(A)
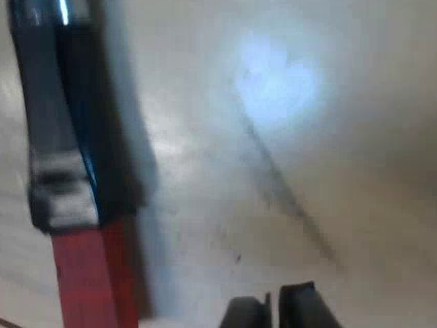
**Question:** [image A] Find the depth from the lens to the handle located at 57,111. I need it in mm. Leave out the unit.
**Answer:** 212

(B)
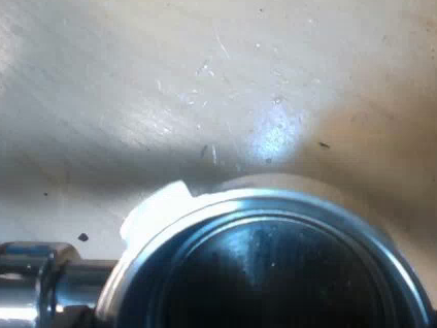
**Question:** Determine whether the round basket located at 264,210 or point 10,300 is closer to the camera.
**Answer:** round basket located at 264,210

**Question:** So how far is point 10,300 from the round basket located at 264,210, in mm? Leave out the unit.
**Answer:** 61

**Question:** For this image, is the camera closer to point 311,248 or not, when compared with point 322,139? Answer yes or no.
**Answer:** Yes

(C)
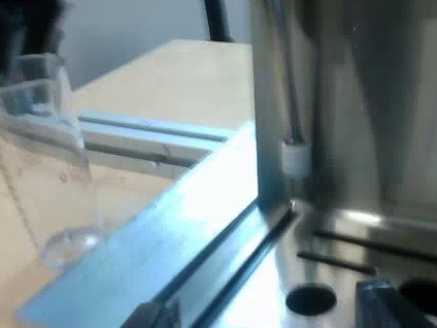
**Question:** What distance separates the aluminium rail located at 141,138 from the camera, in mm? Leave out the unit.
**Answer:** 463

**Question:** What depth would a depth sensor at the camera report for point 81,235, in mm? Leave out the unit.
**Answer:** 372

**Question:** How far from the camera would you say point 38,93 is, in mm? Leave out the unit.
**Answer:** 327

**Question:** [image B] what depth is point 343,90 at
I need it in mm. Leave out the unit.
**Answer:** 228

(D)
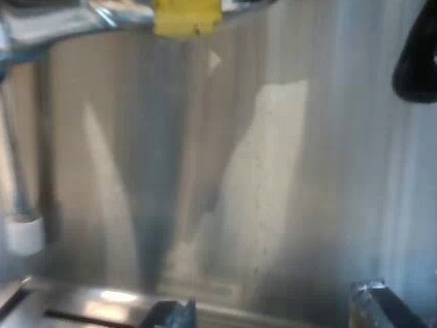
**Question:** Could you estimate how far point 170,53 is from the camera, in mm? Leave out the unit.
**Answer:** 220

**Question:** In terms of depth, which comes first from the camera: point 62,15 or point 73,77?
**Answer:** point 62,15

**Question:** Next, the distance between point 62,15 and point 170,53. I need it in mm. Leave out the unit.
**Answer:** 82

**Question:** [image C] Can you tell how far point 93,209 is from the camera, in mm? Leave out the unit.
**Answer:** 378

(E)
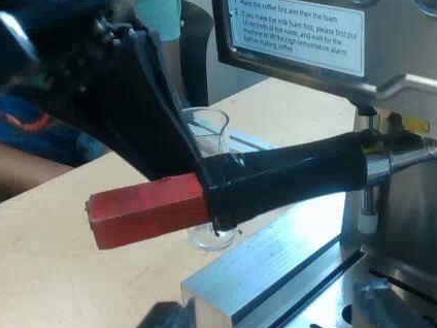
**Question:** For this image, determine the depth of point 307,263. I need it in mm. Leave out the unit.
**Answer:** 438

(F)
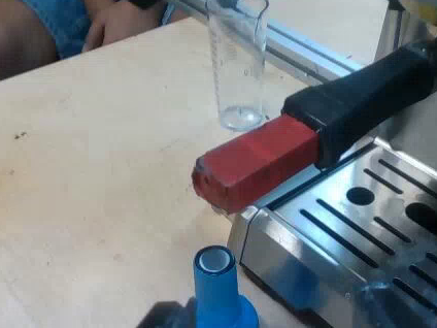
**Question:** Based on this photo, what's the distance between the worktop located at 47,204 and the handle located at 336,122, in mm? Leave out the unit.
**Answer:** 329

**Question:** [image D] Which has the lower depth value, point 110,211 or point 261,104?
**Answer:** point 261,104

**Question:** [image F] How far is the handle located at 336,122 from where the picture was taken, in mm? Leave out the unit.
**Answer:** 244

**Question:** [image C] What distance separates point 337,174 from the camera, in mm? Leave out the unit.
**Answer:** 271

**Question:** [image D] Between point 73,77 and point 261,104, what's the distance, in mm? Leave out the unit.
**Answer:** 70

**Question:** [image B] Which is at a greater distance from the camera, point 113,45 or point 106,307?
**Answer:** point 113,45

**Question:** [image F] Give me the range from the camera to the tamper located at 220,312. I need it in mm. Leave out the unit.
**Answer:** 375

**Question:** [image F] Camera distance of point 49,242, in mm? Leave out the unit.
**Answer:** 480

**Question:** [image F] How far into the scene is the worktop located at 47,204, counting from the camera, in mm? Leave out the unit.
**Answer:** 514

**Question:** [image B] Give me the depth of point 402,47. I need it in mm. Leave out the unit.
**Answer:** 221

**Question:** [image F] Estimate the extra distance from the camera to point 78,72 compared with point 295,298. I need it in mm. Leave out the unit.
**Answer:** 277

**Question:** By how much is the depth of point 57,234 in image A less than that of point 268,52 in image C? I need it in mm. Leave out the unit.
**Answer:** 44

